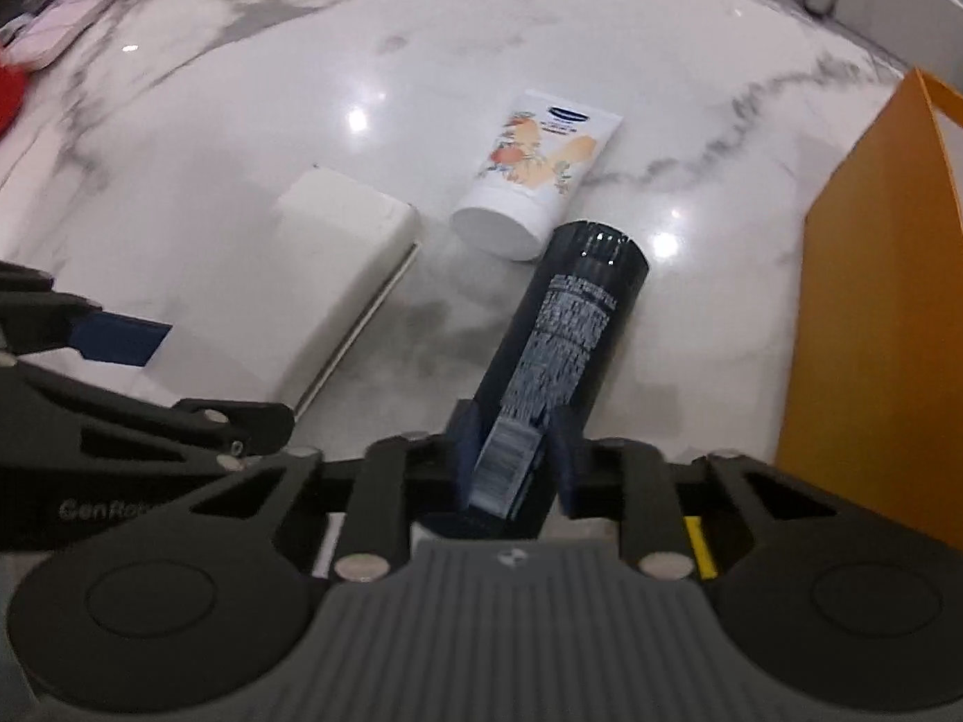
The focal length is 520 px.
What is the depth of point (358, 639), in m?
0.043
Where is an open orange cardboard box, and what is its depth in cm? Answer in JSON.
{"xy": [876, 313], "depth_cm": 15.5}
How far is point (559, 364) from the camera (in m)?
0.178
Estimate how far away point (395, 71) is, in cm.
28.9
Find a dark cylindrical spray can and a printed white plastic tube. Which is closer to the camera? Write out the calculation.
Dark cylindrical spray can: at (567, 320), depth ≈ 18.6 cm
Printed white plastic tube: at (534, 171), depth ≈ 22.3 cm
Depths: 18.6 < 22.3
Closer: dark cylindrical spray can
